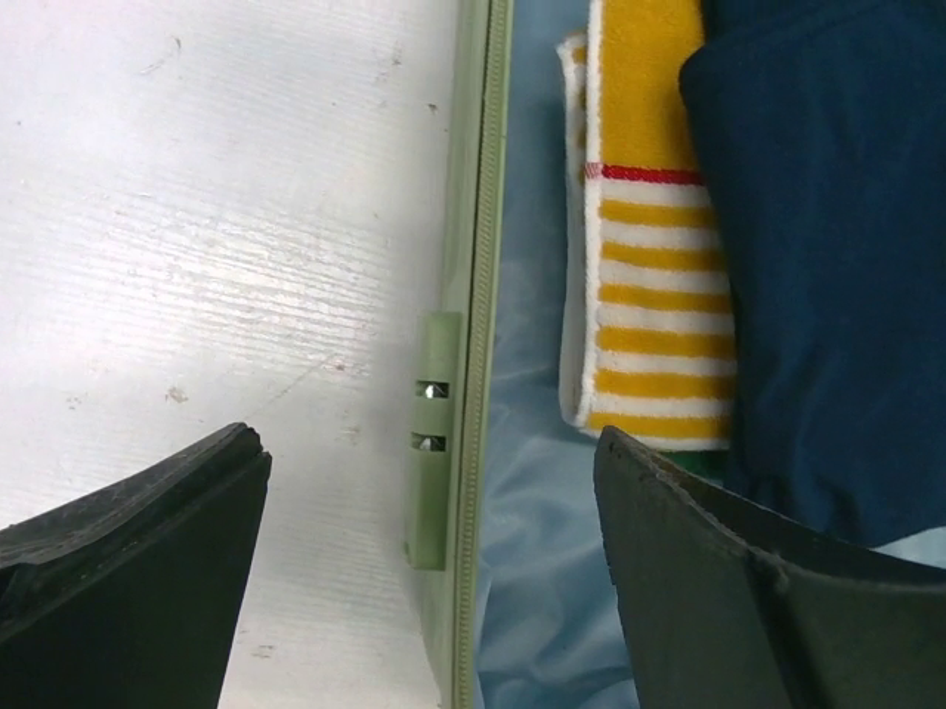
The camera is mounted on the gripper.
Input: fingertips—the navy blue garment @ (881,110) distance?
Output: 19.9cm
Input: The gripper must shift which way to line up with the towel @ (646,368), left or right?
Output: right
Input: How far ahead of your fingertips is the towel @ (646,368), counting only the way the gripper faces?
Output: 6.7cm
